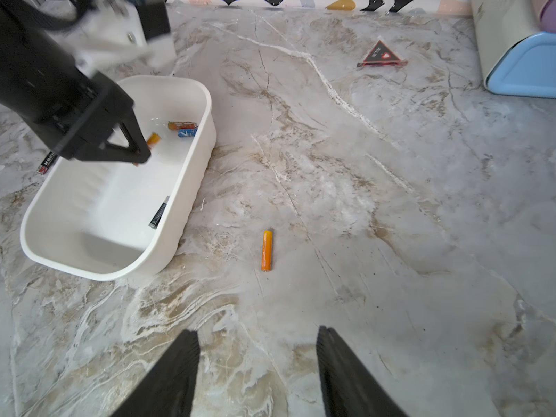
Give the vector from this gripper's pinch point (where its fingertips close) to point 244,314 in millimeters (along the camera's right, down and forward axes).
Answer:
(-29, 54, 150)

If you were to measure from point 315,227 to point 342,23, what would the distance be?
361 mm

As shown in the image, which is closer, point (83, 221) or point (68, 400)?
point (68, 400)

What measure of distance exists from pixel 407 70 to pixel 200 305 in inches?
16.51

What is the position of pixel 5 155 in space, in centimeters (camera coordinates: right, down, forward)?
(-45.3, -8.2, 34.9)

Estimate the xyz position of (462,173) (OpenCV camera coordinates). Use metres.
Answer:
(0.217, -0.039, 0.297)

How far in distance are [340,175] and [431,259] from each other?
0.128 m

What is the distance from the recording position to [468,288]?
0.248m

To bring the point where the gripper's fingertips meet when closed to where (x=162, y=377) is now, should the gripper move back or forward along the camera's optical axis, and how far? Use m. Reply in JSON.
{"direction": "back", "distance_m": 0.030}

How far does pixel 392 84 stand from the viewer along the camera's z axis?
357mm

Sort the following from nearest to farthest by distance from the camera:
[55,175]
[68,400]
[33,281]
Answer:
[68,400] < [55,175] < [33,281]

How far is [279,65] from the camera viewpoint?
38.9 centimetres

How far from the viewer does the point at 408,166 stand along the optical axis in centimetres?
30.4

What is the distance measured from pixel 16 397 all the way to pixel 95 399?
90 mm

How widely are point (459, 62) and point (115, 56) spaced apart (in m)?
0.447

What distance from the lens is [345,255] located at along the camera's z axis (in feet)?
0.870

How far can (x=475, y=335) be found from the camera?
0.232 metres

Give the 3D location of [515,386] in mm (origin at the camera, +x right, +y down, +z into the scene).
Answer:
(200, 141, 217)

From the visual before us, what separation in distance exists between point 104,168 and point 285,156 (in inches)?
9.85

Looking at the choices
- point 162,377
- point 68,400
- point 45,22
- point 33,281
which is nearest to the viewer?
point 162,377

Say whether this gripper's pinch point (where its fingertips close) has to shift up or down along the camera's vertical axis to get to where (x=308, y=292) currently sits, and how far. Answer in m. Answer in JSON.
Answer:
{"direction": "down", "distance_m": 0.032}

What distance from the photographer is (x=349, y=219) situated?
0.920 ft

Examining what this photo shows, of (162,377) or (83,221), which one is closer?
(162,377)

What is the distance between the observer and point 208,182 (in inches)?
12.19

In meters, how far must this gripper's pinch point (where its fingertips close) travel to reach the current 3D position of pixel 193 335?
0.027

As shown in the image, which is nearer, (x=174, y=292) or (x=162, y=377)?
(x=162, y=377)

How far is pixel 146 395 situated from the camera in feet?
0.193
